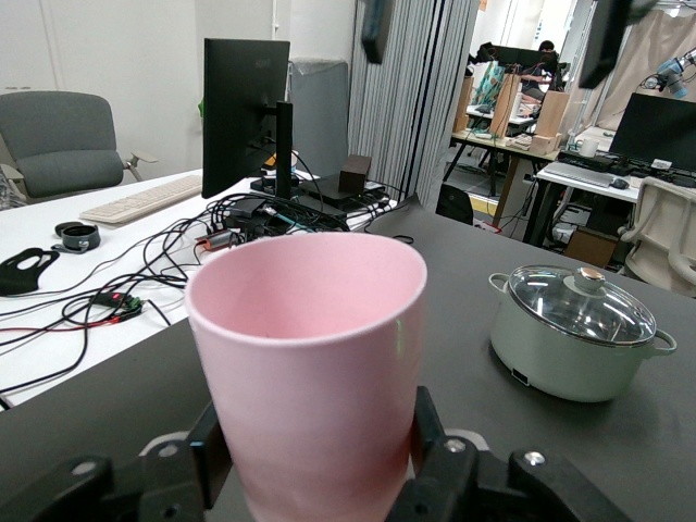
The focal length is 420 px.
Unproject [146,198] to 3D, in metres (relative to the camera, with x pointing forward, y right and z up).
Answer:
(1.194, -0.584, 0.191)

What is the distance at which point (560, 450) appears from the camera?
1.978 feet

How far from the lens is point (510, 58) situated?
250.5 cm

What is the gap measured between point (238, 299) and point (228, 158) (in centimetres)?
88.4

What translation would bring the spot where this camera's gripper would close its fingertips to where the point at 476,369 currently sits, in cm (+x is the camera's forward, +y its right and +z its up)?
(57.1, 22.9, -11.9)

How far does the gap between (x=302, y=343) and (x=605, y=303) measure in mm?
726

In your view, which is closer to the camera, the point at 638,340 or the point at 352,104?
the point at 638,340

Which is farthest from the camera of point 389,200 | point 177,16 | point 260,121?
point 177,16

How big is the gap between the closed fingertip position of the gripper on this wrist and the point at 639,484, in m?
0.619

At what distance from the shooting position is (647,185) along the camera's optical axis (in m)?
1.658

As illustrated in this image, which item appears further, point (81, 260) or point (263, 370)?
point (81, 260)

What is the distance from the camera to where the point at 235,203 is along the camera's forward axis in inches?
45.03

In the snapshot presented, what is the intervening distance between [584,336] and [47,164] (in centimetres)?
204.8

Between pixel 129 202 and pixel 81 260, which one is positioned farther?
pixel 129 202

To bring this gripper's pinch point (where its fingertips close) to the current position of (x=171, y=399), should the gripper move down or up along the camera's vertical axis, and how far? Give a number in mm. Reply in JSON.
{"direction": "down", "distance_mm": 131}

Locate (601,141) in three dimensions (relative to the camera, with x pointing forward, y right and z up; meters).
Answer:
(2.334, 1.399, 0.691)

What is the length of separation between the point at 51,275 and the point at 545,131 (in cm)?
241.0

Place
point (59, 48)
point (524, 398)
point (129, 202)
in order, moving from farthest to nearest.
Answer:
point (59, 48), point (129, 202), point (524, 398)

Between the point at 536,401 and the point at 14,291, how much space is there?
3.116 ft

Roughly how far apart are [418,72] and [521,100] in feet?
2.524

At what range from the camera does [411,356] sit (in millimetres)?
109

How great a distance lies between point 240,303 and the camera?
0.463 ft

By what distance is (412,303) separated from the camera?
101 mm

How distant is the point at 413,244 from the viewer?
1154 millimetres

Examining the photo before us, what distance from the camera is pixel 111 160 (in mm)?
1928

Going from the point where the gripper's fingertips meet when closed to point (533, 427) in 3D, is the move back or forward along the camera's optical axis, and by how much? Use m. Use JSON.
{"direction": "forward", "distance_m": 0.470}

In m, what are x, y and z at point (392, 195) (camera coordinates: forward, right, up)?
(1.415, 0.136, 0.236)
